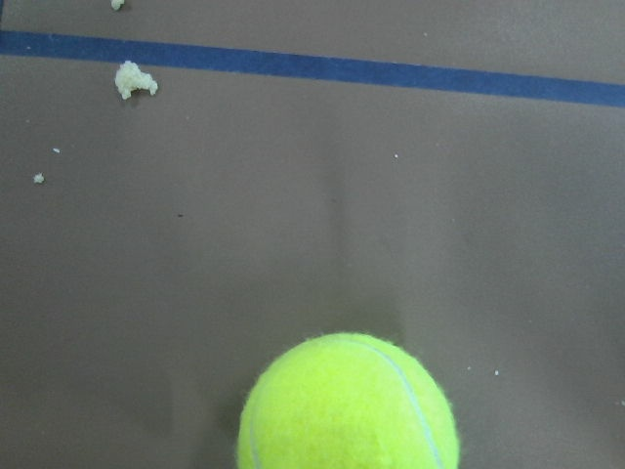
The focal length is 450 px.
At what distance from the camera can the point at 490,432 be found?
183mm

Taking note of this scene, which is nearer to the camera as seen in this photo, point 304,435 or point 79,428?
point 304,435

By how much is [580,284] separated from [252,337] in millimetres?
137

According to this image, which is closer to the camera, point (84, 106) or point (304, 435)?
point (304, 435)

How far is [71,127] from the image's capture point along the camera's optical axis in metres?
0.182

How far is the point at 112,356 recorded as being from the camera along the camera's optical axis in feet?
0.583

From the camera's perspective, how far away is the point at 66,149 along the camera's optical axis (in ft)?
0.596

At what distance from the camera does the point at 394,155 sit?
18.8cm

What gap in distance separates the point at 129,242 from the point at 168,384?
5.8 cm

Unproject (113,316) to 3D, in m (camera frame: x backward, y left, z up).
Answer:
(-0.179, 0.078, -0.031)

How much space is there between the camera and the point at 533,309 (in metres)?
0.187

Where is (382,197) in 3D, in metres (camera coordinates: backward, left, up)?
(-0.186, -0.028, 0.016)

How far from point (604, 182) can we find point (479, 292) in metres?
0.072

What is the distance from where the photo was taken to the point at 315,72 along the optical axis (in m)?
0.188

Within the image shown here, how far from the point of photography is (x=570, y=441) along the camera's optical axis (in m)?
0.184

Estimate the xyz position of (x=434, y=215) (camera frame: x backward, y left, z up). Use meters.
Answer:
(-0.187, -0.050, 0.009)

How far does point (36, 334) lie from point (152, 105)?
101mm

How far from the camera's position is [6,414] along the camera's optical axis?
0.174 meters

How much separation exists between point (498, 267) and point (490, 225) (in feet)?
0.058

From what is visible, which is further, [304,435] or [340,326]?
[340,326]

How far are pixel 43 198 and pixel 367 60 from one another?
0.143m
